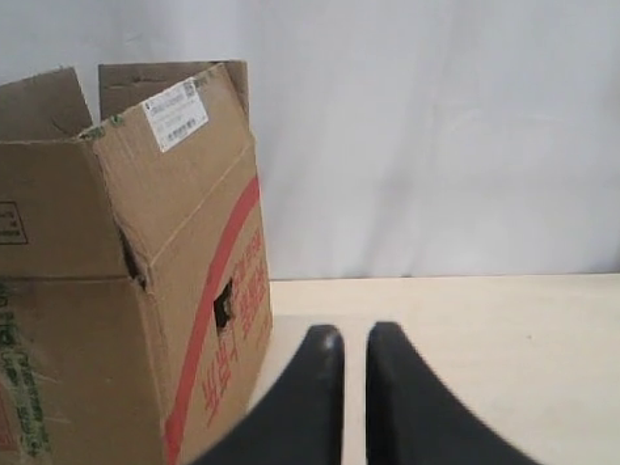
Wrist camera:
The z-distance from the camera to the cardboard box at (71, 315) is 27.9 centimeters.
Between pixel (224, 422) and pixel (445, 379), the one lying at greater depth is pixel (445, 379).
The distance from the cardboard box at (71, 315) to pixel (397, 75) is 44.7 centimeters.
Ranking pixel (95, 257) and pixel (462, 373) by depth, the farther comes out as pixel (462, 373).
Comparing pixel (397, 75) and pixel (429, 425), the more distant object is pixel (397, 75).
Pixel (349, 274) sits 72.2 centimeters from the camera.
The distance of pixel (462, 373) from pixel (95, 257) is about 36.6 centimeters.
